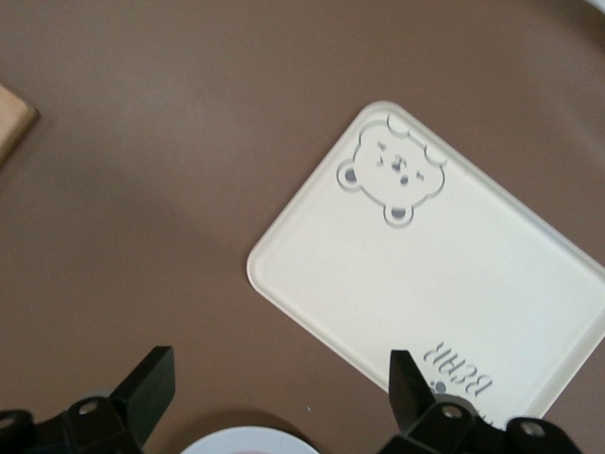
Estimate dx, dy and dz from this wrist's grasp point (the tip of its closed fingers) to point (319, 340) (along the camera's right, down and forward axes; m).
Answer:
(0.026, 0.066, 0.262)

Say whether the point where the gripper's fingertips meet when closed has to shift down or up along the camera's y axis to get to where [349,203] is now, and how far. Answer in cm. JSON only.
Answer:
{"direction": "up", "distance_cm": 9.4}

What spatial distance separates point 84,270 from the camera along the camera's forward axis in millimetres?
428

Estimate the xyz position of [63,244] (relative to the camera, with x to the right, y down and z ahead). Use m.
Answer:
(-0.285, 0.016, 0.428)

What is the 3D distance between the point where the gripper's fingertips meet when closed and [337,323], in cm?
26.7

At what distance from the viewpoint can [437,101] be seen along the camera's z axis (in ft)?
1.421

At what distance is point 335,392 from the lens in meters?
0.425

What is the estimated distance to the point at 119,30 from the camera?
17.07 inches

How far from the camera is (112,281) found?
1.403 feet

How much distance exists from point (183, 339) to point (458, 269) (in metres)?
0.330

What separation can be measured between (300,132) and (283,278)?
172mm

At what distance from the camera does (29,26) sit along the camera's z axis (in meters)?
0.433

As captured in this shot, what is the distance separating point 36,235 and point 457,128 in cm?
51.3

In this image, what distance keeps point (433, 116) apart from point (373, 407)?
0.348 metres

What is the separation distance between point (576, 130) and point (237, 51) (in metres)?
0.414

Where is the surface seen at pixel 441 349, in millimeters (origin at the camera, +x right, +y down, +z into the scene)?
(158, 137, 423)

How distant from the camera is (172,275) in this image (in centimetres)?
42.8

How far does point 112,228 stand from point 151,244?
0.051 metres

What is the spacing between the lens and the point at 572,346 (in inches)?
16.73

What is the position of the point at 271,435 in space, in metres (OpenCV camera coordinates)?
(-0.037, 0.226, 0.402)

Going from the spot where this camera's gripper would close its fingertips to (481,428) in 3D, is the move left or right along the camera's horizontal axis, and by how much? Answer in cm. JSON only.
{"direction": "right", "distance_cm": 6.0}

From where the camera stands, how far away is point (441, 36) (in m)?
0.435
